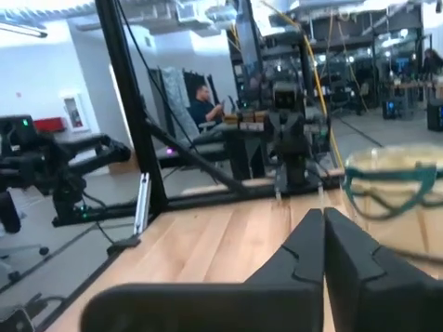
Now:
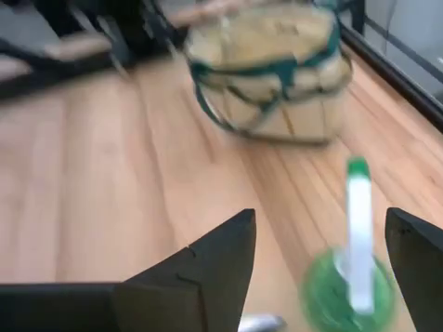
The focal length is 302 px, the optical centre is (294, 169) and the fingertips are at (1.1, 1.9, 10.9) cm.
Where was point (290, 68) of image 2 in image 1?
[431, 173]
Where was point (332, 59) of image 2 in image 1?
out of view
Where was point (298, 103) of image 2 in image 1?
[435, 208]
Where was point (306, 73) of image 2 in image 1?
out of view
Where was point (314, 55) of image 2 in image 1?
out of view
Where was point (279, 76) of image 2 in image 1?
[419, 180]
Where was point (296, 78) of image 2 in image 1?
[435, 185]
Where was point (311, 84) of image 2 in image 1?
out of view
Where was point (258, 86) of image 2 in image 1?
[398, 188]
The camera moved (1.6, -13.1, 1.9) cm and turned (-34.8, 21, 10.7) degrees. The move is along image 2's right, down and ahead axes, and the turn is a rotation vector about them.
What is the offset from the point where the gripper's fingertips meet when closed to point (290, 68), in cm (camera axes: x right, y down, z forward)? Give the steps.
Match in image 1: (431, 173)
Lens distortion: small
With the camera's turn undone = (431, 173) rotated by (34.8, -21, -10.7) degrees = (304, -46)
Parallax in y = -46 - 68 = -114 px
Pixels from centre = -46 - 169 = -215 px
Depth = (focal length * move down - pixels from centre * move ahead) / parallax = (302 * (-13.1) - (-215) * 1.9) / (-114) = (-3956.2 - (-408.5)) / (-114) = -3547.7 / (-114) = 31.1 cm
Right of the camera = (x - centre x) * depth / focal length = (290 - 294) * 31.1 / 302 = -0.4 cm
Down from the camera = (y - centre y) * depth / focal length = (68 - 169) * 31.1 / 302 = -10.4 cm
From the fingertips = (right, down, depth) - fingertips = (-0.4, -10.4, 31.1) - (1.1, 1.9, 10.9) = (-1.5, -12.3, 20.2) cm
Between the fingers? no
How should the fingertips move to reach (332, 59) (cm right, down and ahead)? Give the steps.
Match in image 1: out of view, so can't triangulate
Depth: about 33.4 cm
Right of the camera = (x - centre x) * depth / focal length = (332 - 294) * 33.4 / 302 = 4.2 cm
Down from the camera = (y - centre y) * depth / focal length = (59 - 169) * 33.4 / 302 = -12.2 cm
From the fingertips = (right, down, depth) - fingertips = (4.2, -12.2, 33.4) - (1.1, 1.9, 10.9) = (3.1, -14.1, 22.5) cm
Between the fingers? no
